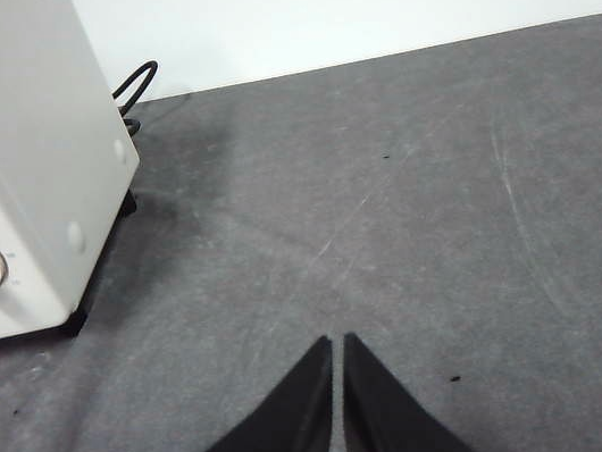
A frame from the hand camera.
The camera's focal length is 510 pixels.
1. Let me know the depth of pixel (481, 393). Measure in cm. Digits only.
23.3
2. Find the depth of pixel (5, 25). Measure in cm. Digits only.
28.6
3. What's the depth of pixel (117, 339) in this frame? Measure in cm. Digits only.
32.0
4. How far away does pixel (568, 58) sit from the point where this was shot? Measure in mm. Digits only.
548
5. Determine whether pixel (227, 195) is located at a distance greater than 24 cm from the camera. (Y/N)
Y.
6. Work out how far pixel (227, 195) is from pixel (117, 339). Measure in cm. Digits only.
16.2
